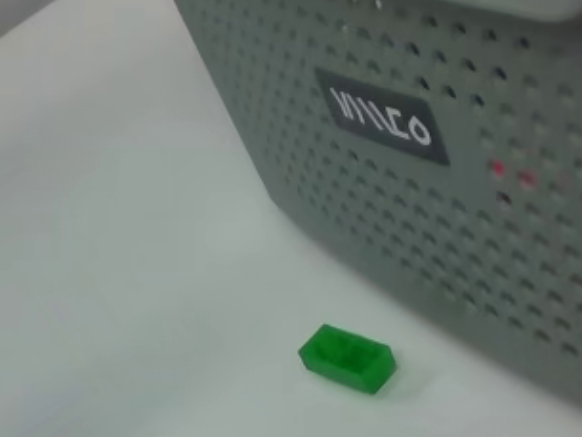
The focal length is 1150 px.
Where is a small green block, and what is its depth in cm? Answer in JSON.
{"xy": [346, 357], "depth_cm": 39.5}
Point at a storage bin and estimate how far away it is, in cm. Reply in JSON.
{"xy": [527, 191], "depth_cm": 28.7}
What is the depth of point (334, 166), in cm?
37.9
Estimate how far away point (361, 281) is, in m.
0.43
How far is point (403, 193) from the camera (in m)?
0.34
